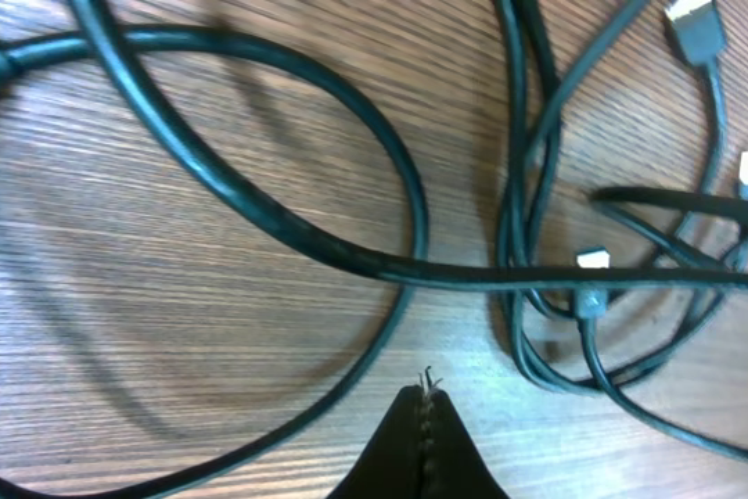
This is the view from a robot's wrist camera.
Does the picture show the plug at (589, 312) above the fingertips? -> yes
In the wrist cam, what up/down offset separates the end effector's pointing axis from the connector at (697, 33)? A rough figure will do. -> up by 72 millimetres
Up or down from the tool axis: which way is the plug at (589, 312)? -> down
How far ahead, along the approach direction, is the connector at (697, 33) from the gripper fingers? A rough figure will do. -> 99 millimetres
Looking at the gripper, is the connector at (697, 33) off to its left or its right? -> right
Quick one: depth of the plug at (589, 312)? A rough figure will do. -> 179 millimetres
